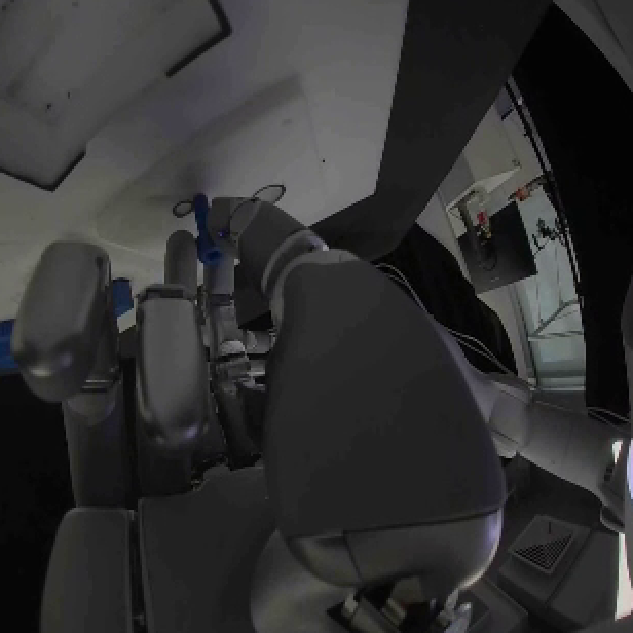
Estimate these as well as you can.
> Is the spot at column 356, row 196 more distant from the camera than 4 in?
Yes
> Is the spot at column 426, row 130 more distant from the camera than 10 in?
No
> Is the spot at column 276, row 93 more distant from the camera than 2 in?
Yes
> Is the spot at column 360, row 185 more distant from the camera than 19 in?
No
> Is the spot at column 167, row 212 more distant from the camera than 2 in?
Yes
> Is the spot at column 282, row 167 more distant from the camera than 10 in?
No
